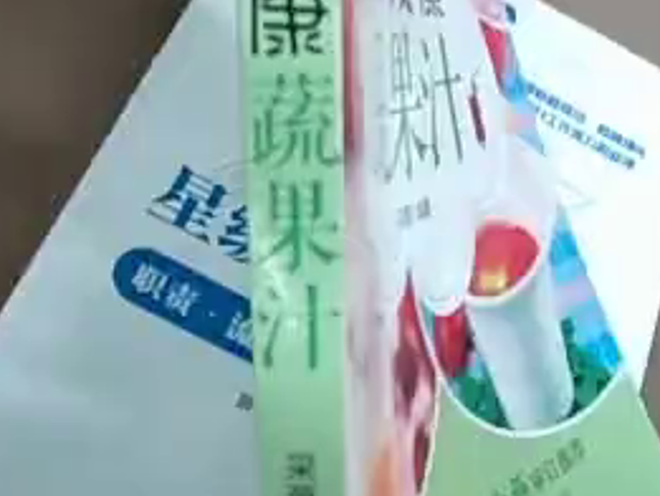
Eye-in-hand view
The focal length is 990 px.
quick check: the spot at x=56, y=451 or the spot at x=276, y=99 closer to cam? -> The spot at x=276, y=99
Is it the spot at x=458, y=289 or the spot at x=102, y=466 that's farther from the camera? -> The spot at x=102, y=466
Distance from camera: which is greater, the spot at x=481, y=390 or the spot at x=24, y=234? -> The spot at x=24, y=234
What's the camera depth reading for the spot at x=529, y=249? -> 0.224 metres
